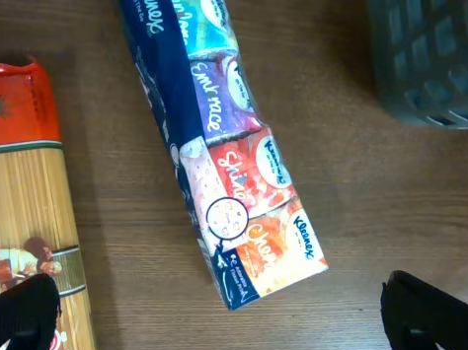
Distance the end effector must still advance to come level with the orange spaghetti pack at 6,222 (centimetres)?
10.6 cm
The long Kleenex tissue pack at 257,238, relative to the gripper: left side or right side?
right
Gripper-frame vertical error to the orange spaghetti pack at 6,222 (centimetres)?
down: 4.8 cm
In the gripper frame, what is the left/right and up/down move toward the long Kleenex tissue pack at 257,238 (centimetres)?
right: 1.9 cm, down: 5.2 cm
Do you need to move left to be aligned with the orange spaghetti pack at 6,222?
yes
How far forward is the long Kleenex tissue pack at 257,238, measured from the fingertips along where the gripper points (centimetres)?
9.6 cm
